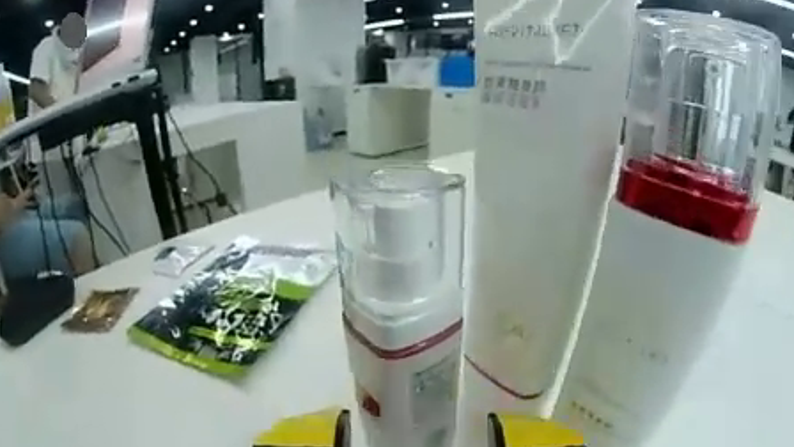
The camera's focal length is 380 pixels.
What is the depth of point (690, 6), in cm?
307.8
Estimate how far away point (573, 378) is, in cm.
10.7
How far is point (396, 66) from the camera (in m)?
3.051
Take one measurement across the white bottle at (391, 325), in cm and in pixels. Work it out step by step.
Real span ~ 3.2 cm
Edges: (344, 325), (461, 325)
Span in pixels = 461 - 344 = 117 px
